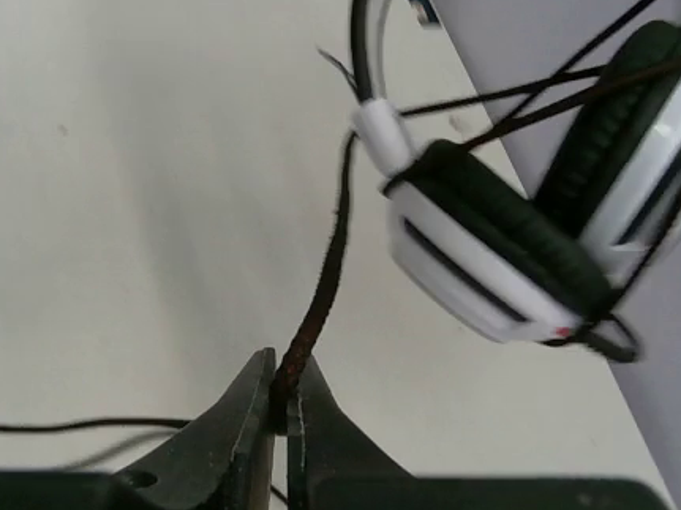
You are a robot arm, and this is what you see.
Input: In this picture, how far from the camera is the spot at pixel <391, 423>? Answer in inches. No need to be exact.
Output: Approximately 21 inches.
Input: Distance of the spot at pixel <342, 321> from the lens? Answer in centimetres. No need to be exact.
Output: Close to 55 centimetres.
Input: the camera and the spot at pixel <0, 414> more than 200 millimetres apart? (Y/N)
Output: Y.
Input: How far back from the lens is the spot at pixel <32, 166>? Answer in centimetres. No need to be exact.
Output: About 50 centimetres.
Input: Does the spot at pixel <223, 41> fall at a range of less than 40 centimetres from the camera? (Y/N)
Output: N.
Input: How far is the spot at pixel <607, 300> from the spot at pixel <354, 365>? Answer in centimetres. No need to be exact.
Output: Straight line: 32 centimetres.
